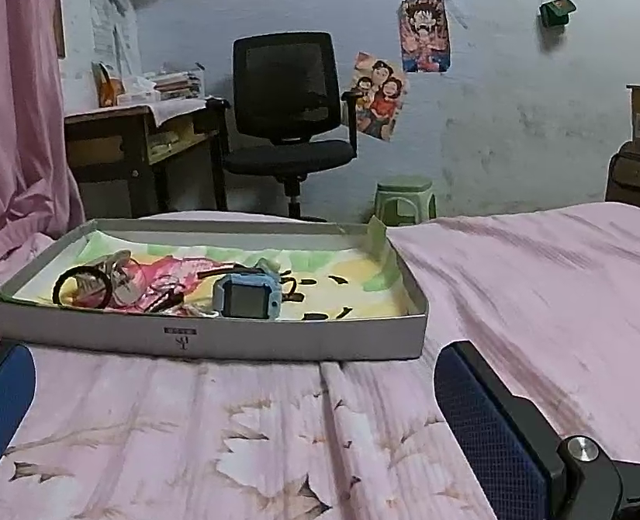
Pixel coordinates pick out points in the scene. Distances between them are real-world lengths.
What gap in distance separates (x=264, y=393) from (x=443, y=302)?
20.5 centimetres

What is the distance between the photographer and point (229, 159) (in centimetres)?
175.2

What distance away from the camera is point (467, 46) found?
209.3 cm

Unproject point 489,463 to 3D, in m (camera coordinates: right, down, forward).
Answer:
(0.036, 0.041, 0.087)

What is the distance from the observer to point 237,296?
374 mm

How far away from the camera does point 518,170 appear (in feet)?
7.528

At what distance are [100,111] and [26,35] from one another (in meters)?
0.269

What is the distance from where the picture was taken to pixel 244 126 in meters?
1.971

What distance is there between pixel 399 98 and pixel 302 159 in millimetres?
758

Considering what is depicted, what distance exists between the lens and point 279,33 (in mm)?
1930

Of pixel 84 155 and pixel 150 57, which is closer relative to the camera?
pixel 84 155

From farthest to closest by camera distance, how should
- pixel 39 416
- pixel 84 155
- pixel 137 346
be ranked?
1. pixel 84 155
2. pixel 137 346
3. pixel 39 416

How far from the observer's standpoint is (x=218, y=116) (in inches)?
71.26

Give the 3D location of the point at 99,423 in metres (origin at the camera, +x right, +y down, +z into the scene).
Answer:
(-0.121, 0.097, 0.242)

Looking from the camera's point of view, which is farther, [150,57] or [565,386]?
[150,57]

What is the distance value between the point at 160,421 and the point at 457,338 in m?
0.233

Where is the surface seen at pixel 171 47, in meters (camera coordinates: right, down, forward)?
(-0.690, -1.015, 2.040)

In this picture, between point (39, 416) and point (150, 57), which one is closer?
point (39, 416)

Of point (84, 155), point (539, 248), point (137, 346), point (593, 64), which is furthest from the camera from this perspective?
point (593, 64)

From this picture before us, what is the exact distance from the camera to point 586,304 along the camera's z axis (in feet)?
1.304

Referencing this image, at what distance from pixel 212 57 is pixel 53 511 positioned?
221.4 cm

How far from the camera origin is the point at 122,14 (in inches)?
71.04

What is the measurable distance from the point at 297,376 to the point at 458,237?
389 millimetres
